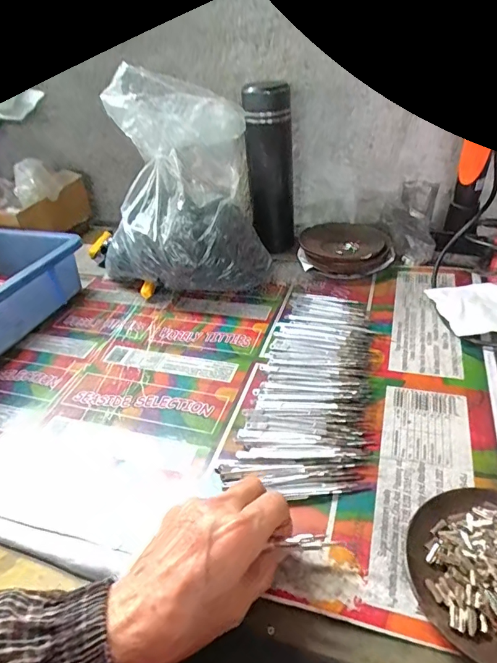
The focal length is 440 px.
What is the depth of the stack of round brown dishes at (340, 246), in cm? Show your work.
Edges: (297, 255), (395, 255)
Actual span ~ 14.1 cm
Span in the image = 395 - 297 = 98 px
Depth = focal length * actual span / span in the image = 440 * 14.1 / 98 = 63.3 cm
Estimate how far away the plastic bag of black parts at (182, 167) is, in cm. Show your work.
Edges: (176, 78), (178, 292)
Actual span ~ 26.2 cm
Span in the image = sqrt((178 - 176)**2 + (292 - 78)**2) = 214 px
Depth = focal length * actual span / span in the image = 440 * 26.2 / 214 = 53.9 cm
